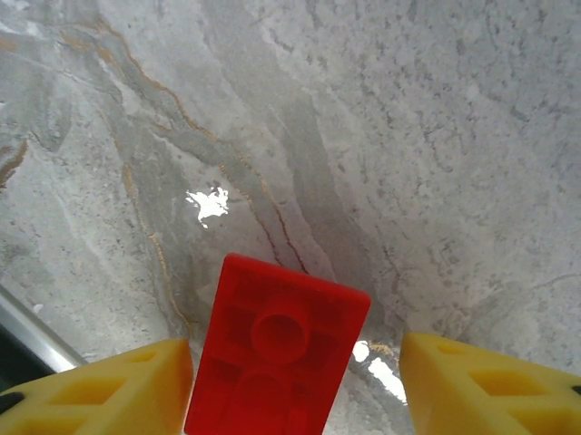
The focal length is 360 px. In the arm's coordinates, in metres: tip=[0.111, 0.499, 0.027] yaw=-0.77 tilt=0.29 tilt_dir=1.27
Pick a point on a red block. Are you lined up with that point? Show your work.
Red block: at (285, 326)
Where the gripper would land: (295, 351)
Gap right in the image ≈ 0.000 m
Gap up in the image ≈ 0.016 m
Image right, in the arm's axes = (cos(yaw), sin(yaw)) = (cos(-0.77), sin(-0.77)) = (0.718, -0.696)
Image up, in the arm's axes = (-sin(yaw), cos(yaw)) = (0.696, 0.718)
Move = gap right × image right + gap up × image up = 0.000 × (0.718, -0.696) + 0.016 × (0.696, 0.718) = (0.011, 0.011) m
Goal = tip + move = (0.111, 0.499) + (0.011, 0.011) = (0.122, 0.510) m
Distance to move = √(0.011² + 0.011²) = 0.016 m
Lined up (within 0.02 m)? 0.016 < 0.02, so yes
